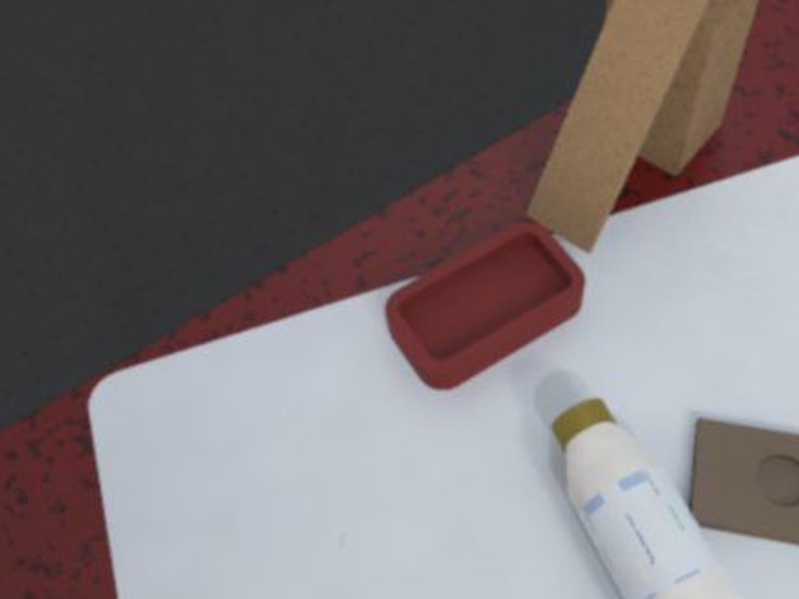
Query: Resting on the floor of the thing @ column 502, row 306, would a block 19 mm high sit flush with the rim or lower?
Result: No.
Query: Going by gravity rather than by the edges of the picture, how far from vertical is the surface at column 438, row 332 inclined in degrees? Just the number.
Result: 90
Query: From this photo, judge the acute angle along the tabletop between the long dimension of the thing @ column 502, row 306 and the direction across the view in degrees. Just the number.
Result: 31
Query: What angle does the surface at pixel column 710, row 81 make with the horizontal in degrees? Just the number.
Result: 89
